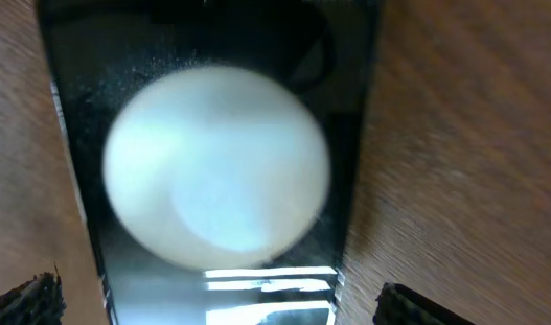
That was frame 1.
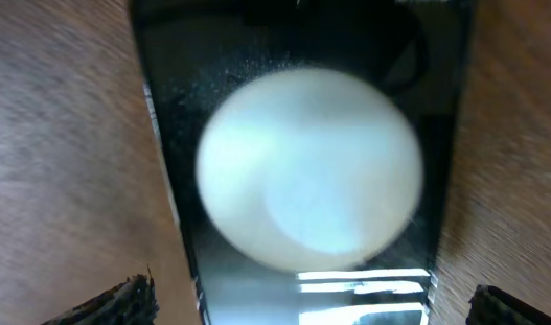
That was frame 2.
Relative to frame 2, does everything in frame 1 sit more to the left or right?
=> Left
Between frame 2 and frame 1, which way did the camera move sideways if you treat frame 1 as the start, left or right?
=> Left
